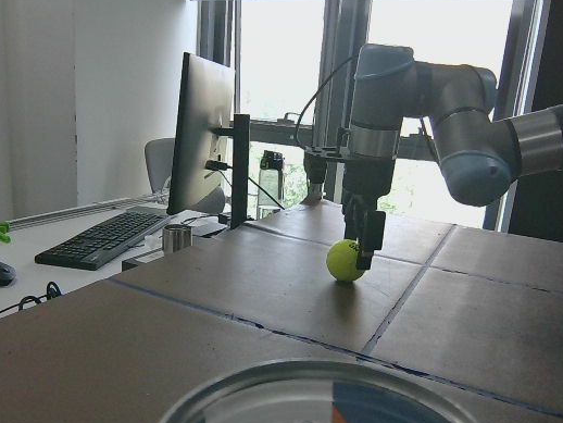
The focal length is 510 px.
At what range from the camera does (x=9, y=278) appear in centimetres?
94.5

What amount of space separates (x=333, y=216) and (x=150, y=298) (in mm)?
665

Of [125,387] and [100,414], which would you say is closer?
[100,414]

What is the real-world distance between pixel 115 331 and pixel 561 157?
575 mm

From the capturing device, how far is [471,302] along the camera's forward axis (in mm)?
772

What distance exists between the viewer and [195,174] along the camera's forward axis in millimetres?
1104

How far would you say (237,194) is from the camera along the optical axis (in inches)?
49.55

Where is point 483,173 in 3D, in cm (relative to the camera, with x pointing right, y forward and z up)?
(24.0, 60.6, 4.5)

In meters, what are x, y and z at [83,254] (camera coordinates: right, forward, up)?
(-0.429, 1.088, -0.094)

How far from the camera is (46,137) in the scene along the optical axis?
2.306 metres

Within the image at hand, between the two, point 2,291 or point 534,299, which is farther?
point 2,291

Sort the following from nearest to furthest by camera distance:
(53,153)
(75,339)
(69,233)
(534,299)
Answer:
(75,339) → (534,299) → (69,233) → (53,153)

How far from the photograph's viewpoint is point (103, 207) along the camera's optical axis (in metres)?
1.580

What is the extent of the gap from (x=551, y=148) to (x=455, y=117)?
118 millimetres

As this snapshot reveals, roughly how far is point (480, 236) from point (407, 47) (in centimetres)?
64.8

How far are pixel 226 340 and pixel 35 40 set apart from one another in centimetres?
212.8

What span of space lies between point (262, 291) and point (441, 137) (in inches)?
13.06

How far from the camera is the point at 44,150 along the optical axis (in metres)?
2.324

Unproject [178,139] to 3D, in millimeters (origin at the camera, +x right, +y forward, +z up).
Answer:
(-201, 993, 140)

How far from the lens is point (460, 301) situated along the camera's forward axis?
77.4 centimetres

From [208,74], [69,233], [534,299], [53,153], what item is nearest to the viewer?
[534,299]

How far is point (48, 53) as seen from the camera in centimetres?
222.6

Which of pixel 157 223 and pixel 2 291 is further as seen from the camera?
pixel 157 223
